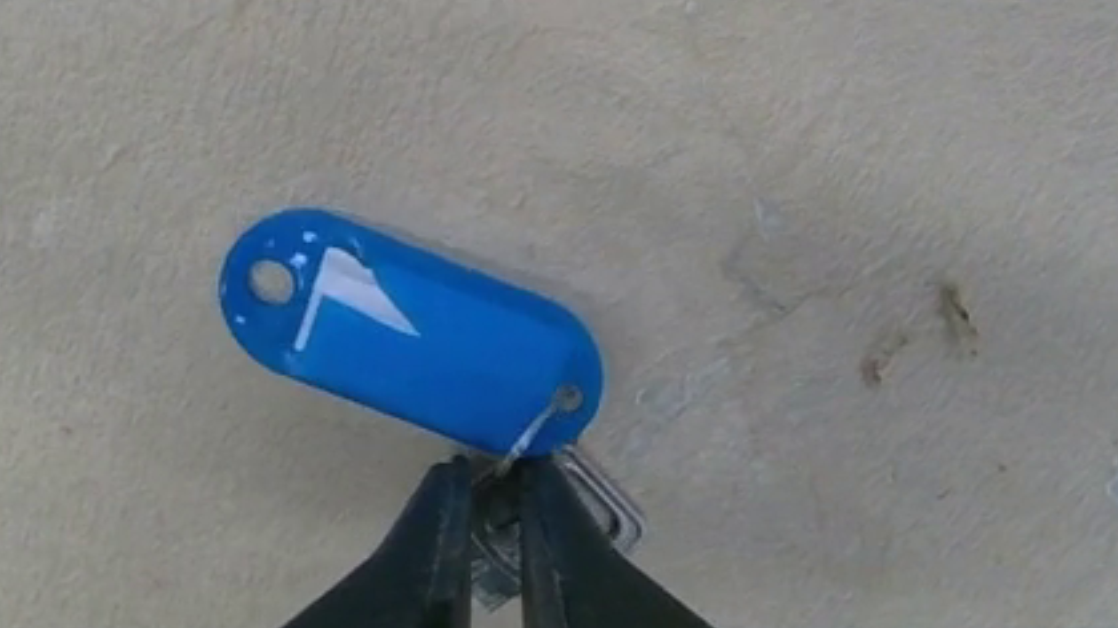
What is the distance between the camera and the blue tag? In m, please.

The blue tag lies at roughly 0.142 m from the camera.

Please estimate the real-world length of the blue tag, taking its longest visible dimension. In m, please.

The longest measurement of the blue tag is around 0.050 m.

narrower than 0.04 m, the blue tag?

yes

